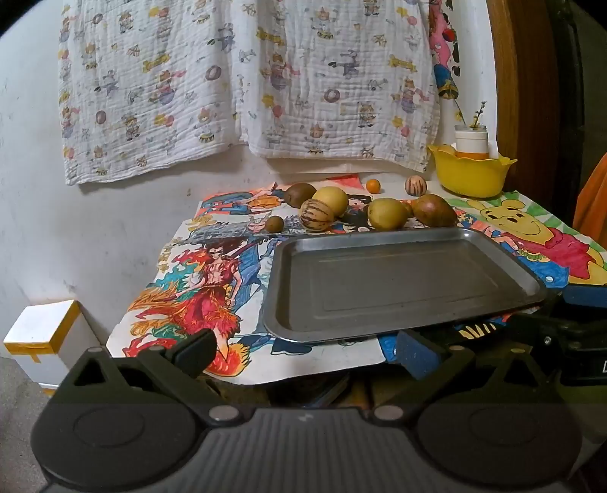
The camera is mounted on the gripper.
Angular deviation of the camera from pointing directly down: 65 degrees
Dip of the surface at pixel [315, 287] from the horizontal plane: 2 degrees
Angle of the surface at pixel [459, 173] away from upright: 22 degrees
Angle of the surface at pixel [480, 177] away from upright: 22 degrees
